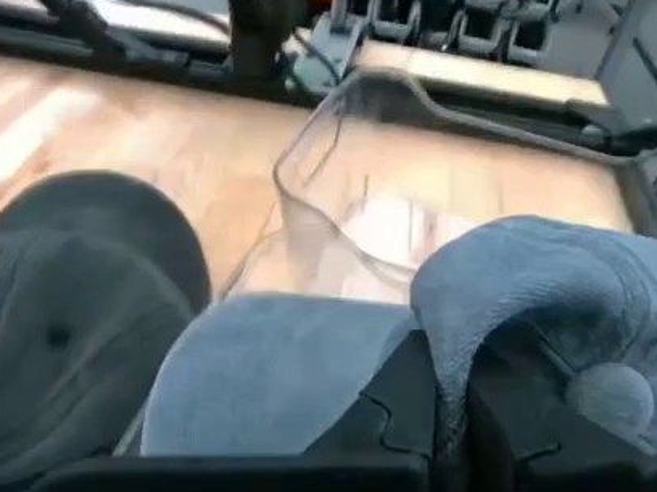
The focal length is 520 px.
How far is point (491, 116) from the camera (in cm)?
52.5
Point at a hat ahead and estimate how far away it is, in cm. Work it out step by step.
Pixel: (100, 203)
Edge pixels: (21, 193), (203, 257)
Apparent size = √((203 − 21)² + (257 − 193)²) = 193 px
Real size ≈ 11.4 cm
Distance from the camera = focal length × real size ÷ apparent size = 520 × 11.4 ÷ 193 = 30.7 cm
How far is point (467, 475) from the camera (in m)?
0.08
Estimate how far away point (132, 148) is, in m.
0.44
